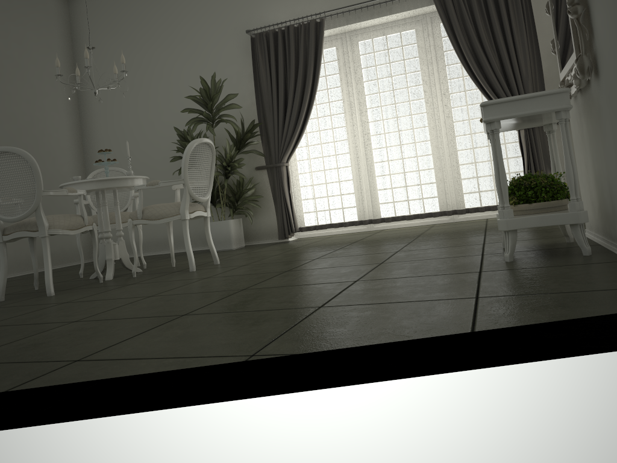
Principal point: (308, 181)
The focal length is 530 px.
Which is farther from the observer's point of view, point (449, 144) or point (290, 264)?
point (449, 144)

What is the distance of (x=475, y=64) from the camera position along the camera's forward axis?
5.66 meters

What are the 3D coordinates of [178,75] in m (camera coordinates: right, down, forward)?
(-1.75, -1.42, 7.17)

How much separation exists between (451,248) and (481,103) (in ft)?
4.06

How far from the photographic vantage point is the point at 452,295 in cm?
197

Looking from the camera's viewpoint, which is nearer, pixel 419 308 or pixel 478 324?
pixel 478 324

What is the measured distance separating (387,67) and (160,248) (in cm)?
384

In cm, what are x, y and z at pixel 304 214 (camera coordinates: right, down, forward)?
(-5, 41, 651)

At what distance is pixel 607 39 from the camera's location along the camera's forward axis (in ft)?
7.23

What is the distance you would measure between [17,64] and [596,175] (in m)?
6.73

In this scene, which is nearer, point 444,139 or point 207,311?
point 207,311

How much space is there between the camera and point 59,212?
23.3 ft

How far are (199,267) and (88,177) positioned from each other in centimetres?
189

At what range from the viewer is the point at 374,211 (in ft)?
20.3

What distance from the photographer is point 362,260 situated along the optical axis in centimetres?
350

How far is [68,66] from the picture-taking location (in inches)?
301

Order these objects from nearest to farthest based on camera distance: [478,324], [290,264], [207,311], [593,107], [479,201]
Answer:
[478,324] < [207,311] < [593,107] < [290,264] < [479,201]

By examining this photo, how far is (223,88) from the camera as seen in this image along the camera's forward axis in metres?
6.95

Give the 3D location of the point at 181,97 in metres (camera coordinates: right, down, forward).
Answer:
(-1.71, -1.12, 7.16)

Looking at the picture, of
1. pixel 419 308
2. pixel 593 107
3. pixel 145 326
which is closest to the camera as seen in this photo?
pixel 419 308

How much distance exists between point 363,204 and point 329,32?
2.10 meters

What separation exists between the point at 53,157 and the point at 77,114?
2.73 ft

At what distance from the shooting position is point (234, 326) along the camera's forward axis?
1.91m
